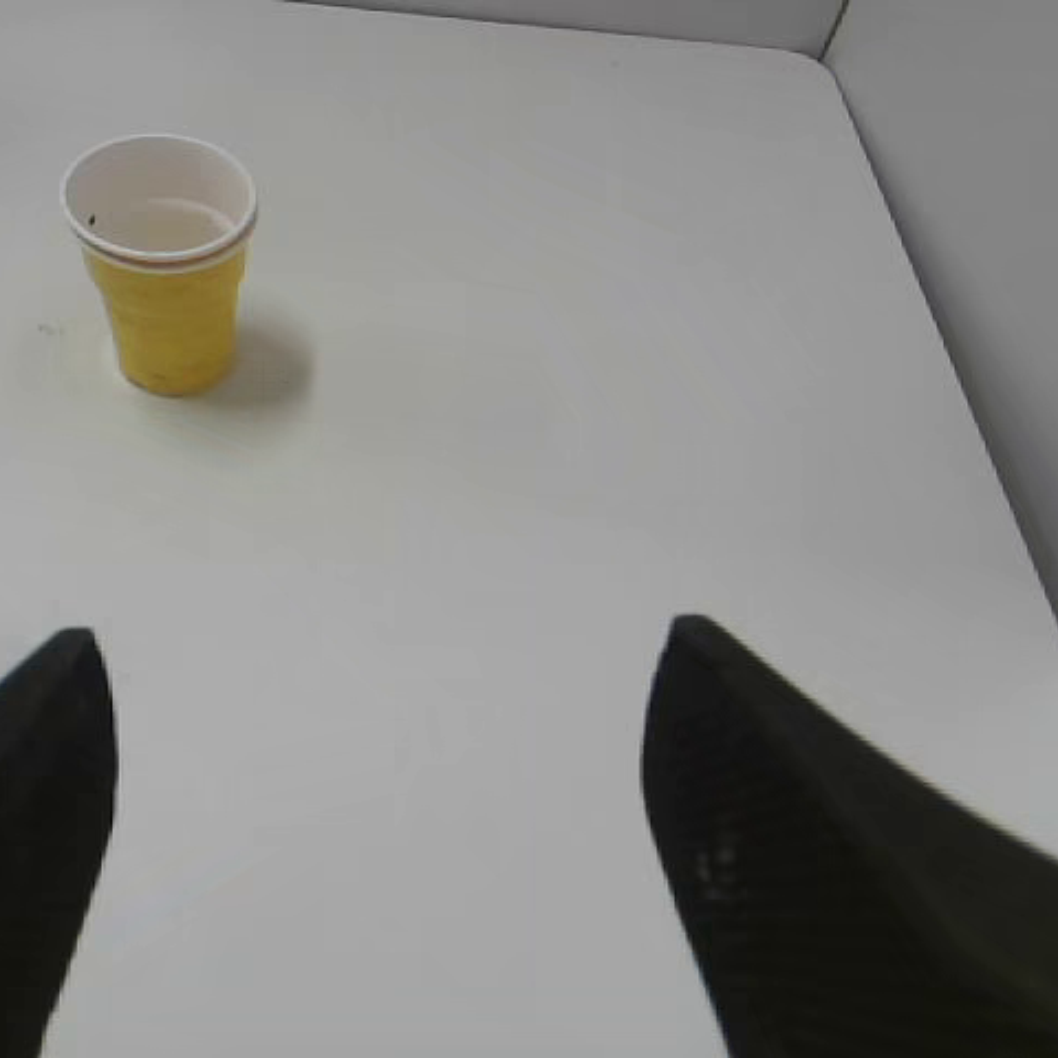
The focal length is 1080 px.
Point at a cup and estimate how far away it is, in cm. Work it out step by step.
Position in the image: (164, 265)
Edges: (137, 134), (221, 378)
Size in the image = sqrt((221 - 137)^2 + (378 - 134)^2) = 258 px
Actual size: about 9.7 cm
Distance = focal length * actual size / size in the image = 1080 * 9.7 / 258 = 40.6 cm
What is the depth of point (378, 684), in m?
0.366
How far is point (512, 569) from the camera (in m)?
0.399
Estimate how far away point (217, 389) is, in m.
0.444
